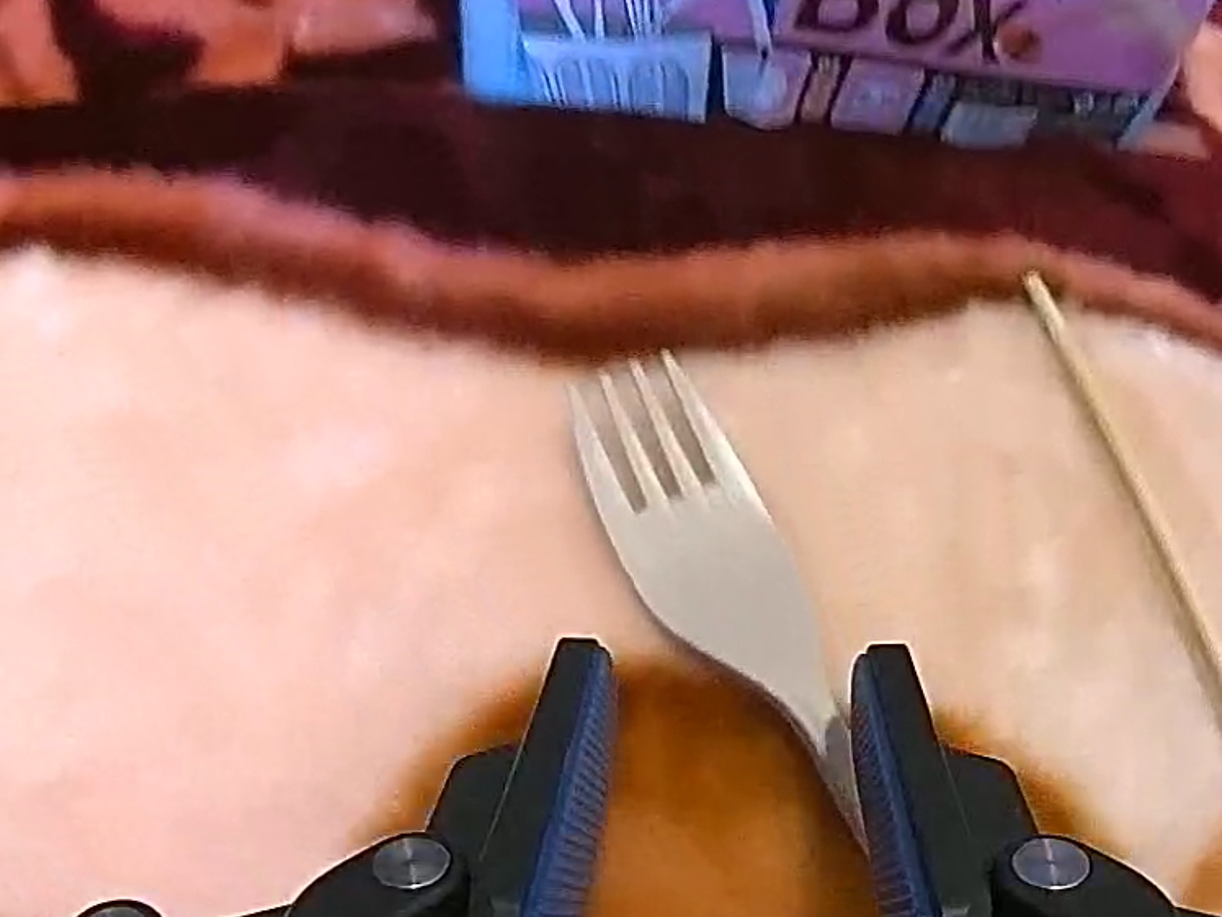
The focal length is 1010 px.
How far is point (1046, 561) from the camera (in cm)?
16.8
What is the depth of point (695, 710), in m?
0.14
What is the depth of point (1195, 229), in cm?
23.7
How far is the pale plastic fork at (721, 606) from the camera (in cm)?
16.5
